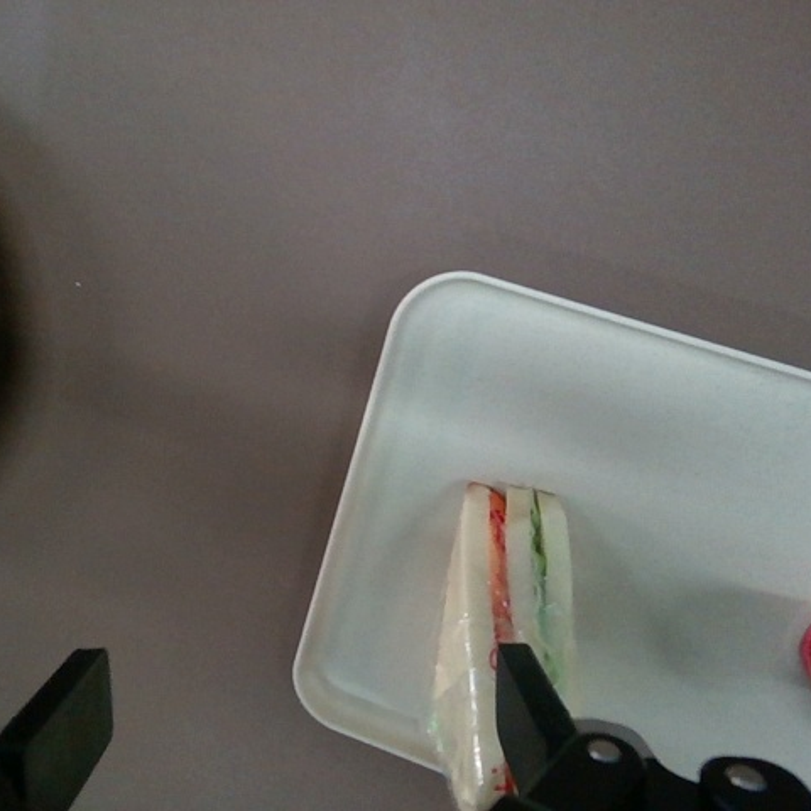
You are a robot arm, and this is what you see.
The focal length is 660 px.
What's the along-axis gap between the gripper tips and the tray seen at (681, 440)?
approximately 14.0cm
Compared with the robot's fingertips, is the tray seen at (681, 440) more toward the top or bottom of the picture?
top
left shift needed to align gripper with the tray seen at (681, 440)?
no
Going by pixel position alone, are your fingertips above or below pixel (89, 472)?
below
